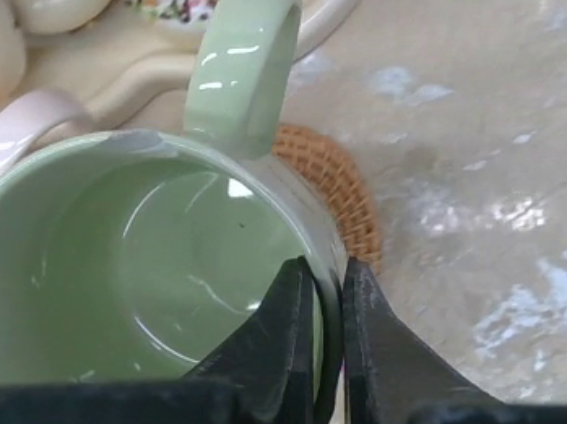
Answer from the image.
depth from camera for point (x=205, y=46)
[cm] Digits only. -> 13.1
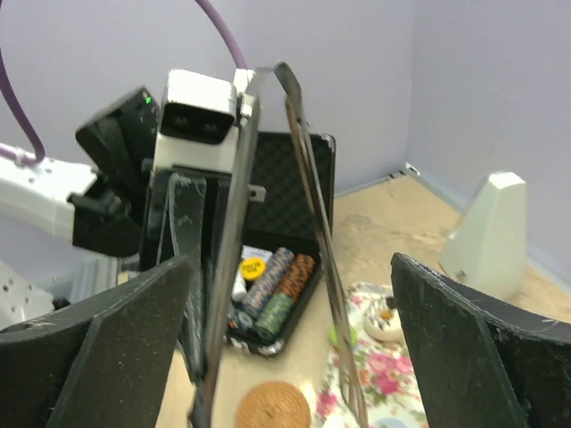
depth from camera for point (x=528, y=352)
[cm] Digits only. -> 6.3
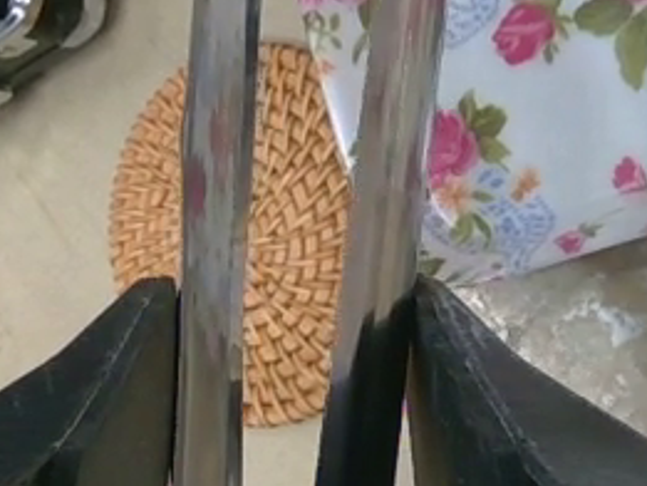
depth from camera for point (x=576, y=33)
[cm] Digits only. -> 19.4
